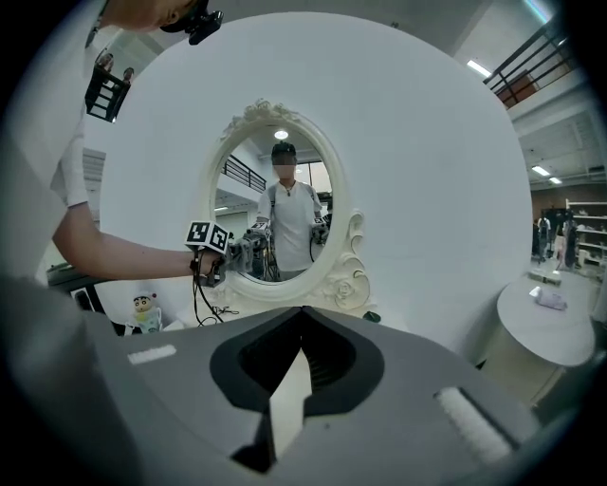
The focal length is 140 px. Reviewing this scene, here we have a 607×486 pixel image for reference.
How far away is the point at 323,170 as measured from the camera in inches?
16.64

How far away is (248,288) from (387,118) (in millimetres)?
757

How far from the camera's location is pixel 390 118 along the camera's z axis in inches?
13.97

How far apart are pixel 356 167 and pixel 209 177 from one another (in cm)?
51.5

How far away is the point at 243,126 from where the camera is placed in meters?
0.411

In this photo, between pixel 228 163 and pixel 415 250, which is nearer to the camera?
pixel 415 250

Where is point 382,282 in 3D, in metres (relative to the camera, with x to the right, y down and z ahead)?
(0.247, 0.135, 0.408)

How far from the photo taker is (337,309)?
428 millimetres

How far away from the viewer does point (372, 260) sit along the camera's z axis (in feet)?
1.333

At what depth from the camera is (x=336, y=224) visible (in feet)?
1.351

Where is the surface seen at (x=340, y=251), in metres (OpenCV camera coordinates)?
(0.106, 0.034, 0.413)

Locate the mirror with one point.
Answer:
(280,218)

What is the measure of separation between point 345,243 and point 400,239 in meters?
0.174

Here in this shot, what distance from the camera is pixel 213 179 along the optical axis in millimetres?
476

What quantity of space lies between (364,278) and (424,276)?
0.715 feet

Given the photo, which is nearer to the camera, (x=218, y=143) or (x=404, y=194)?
(x=404, y=194)

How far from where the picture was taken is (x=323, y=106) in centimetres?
37.3

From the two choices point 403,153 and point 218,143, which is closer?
point 403,153
